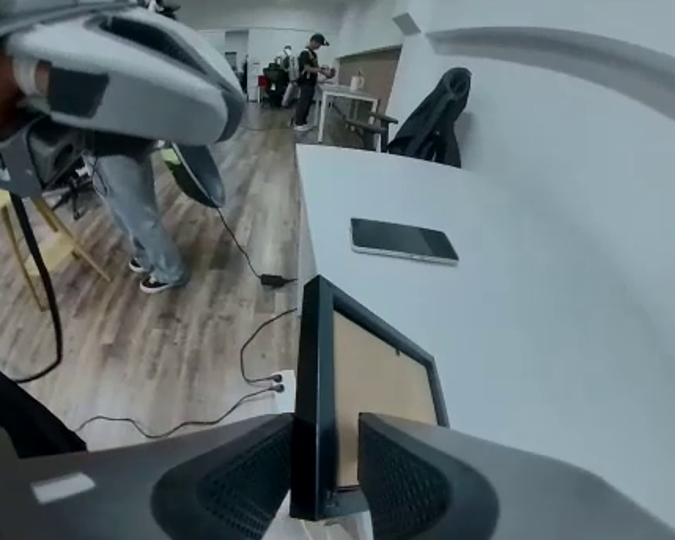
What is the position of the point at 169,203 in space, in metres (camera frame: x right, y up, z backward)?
(-1.442, 0.608, -1.780)

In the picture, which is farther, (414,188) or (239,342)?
(239,342)

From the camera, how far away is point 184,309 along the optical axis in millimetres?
1065

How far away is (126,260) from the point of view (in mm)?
1245

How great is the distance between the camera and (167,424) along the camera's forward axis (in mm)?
671

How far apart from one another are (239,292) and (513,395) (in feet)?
4.045

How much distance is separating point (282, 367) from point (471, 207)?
0.898 meters

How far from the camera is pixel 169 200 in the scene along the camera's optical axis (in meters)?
1.817

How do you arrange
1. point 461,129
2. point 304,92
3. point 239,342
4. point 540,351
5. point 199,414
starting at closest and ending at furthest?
1. point 540,351
2. point 199,414
3. point 239,342
4. point 461,129
5. point 304,92

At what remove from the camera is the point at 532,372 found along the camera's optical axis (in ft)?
0.747

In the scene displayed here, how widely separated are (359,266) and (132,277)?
150.6 cm

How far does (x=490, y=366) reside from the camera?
8.99 inches

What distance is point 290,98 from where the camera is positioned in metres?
4.137

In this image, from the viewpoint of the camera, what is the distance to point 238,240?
4.992 ft

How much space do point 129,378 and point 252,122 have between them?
493.0 cm

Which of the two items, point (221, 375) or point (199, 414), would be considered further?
point (221, 375)

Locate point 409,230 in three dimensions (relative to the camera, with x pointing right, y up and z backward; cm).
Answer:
(11.9, 6.6, -38.4)

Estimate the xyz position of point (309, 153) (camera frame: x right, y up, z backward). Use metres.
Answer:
(-0.076, 0.325, -0.632)

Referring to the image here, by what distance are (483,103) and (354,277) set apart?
1.743 m

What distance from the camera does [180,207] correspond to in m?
1.755

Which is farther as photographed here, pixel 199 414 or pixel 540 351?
pixel 199 414

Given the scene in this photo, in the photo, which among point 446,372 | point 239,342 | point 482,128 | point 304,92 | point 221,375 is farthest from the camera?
point 304,92

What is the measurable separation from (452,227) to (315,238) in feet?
0.904
